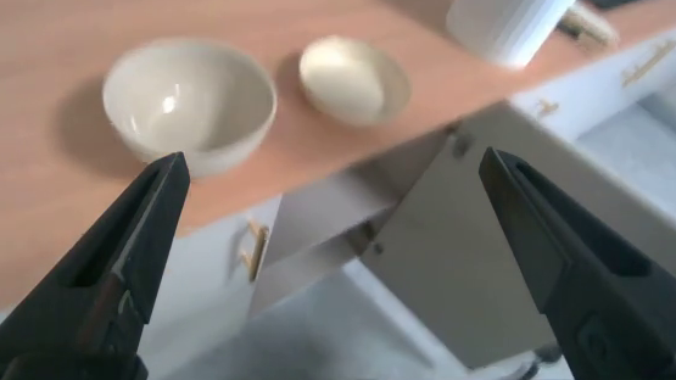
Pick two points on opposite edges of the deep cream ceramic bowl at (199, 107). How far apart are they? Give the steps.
Physical span ≈ 14.0 cm
Endpoints: (107, 76), (267, 131)
Apparent span = √((267 - 107)² + (131 - 76)²) = 169 px
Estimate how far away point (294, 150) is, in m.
0.420
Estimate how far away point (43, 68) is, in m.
0.394
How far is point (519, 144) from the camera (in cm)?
62.9
